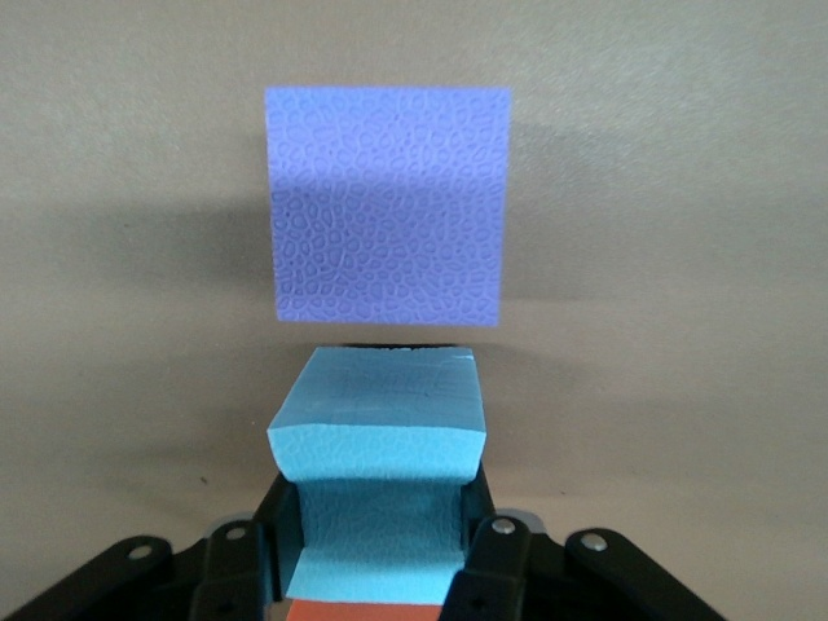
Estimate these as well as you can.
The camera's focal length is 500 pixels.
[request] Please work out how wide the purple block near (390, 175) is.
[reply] Approx. 5.6 cm.
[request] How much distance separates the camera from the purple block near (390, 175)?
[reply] Approx. 11.8 cm.
